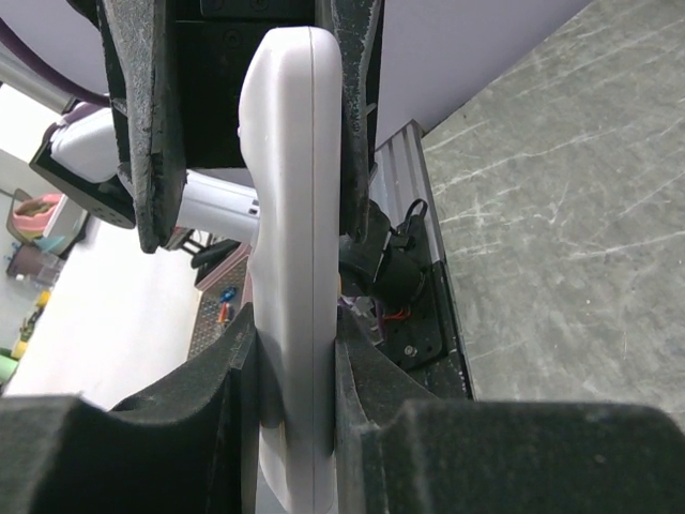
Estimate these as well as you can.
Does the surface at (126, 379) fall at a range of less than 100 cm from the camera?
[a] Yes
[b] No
[b]

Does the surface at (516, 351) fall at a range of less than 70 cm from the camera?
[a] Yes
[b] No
[a]

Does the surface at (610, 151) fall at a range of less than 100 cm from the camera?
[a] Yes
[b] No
[a]

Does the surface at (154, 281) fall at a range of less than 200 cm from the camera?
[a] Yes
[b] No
[b]

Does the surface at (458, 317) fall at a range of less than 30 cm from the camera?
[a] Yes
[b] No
[b]

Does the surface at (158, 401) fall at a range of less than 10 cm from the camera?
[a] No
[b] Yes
[b]

